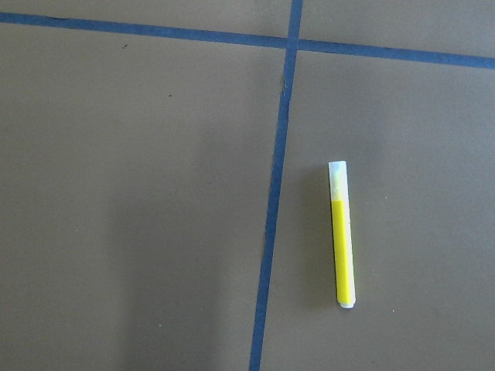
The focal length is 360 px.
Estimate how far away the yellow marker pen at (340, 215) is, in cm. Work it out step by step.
Actual size ≈ 13.4 cm
Endpoints: (337, 162), (346, 307)
Size in pixels = sqrt((346 - 337)^2 + (307 - 162)^2) = 145 px
Distance from the camera = focal length * actual size / size in pixels = 360 * 13.4 / 145 = 33.3 cm
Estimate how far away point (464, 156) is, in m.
0.329
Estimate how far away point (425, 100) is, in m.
0.331
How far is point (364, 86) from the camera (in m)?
0.334
